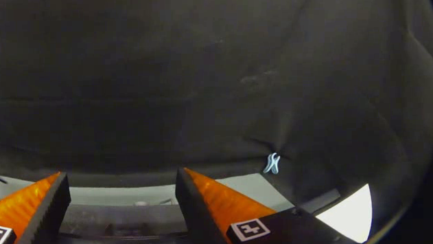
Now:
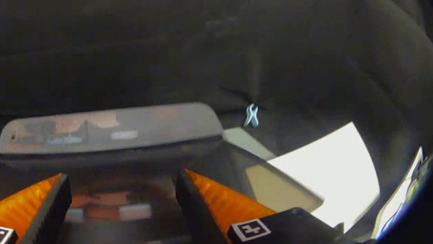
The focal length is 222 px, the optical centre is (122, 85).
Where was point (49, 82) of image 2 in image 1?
[64, 128]
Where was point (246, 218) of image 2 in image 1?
on the gripper
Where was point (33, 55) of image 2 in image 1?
[47, 102]
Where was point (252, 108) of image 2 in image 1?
[274, 157]
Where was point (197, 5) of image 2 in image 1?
[235, 59]
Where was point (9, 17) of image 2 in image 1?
[20, 62]
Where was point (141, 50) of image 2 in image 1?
[166, 106]
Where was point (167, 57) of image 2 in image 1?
[194, 113]
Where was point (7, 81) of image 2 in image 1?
[19, 122]
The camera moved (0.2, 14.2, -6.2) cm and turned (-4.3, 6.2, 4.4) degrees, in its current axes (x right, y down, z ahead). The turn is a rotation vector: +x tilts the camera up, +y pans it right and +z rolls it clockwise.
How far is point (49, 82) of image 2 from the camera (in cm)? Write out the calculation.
In image 1: (64, 128)
Lens distortion: too large to triangulate
Estimated depth ≈ 75.4 cm
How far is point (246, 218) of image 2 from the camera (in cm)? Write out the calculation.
In image 1: it moves with the camera, so can't triangulate
Estimated depth ≈ 7.6 cm
